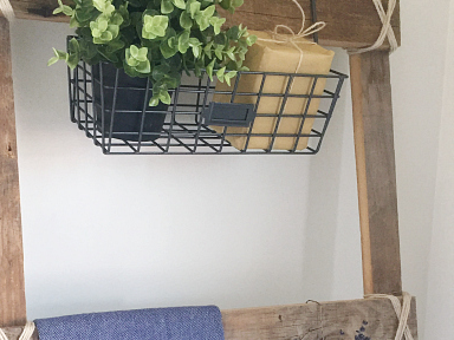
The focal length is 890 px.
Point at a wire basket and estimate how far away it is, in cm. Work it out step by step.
Pixel: (203, 112)
Edge pixels: (71, 110), (331, 115)
Apparent span = √((331 - 71)² + (115 - 110)²) = 260 px
Actual span ≈ 29.6 cm
Distance = focal length · actual span / apparent span = 890 · 29.6 / 260 = 101.3 cm
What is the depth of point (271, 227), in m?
1.23
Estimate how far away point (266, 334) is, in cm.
110.1
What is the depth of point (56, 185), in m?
1.10
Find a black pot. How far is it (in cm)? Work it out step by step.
Pixel: (124, 105)
Edge pixels: (91, 65), (154, 139)
Apparent span = √((154 - 91)² + (139 - 65)²) = 97 px
Actual span ≈ 10.5 cm
Distance = focal length · actual span / apparent span = 890 · 10.5 / 97 = 96.3 cm
